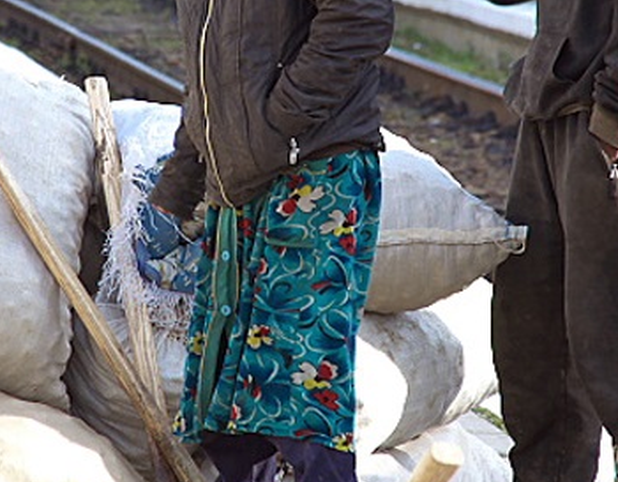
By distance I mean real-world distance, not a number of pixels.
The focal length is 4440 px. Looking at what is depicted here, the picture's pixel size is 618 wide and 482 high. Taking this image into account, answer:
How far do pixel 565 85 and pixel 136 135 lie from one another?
1256 mm

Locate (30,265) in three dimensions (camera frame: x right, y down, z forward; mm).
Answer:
(-526, 47, 8386)

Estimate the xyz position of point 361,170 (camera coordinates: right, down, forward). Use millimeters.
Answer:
(90, -121, 7638)

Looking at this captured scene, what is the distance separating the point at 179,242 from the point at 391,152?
2.20ft

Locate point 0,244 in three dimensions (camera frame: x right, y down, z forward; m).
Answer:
(-0.58, 0.01, 8.38)

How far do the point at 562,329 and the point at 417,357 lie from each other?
37 cm

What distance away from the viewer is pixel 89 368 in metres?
8.65

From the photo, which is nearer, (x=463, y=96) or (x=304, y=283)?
(x=304, y=283)

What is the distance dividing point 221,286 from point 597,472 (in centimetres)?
142

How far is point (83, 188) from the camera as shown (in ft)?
29.1

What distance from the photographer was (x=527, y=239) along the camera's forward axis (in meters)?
8.48

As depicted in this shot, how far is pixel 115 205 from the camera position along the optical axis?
28.3 feet

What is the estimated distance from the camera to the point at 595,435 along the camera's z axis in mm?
8601

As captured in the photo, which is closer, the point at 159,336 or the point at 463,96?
the point at 159,336

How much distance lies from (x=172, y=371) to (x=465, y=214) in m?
0.64

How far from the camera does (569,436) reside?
8593 mm

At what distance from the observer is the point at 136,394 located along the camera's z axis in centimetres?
824

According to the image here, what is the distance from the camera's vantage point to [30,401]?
8413mm

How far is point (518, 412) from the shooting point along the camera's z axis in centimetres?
861

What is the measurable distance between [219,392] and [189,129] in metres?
0.49

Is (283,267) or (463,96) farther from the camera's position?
(463,96)
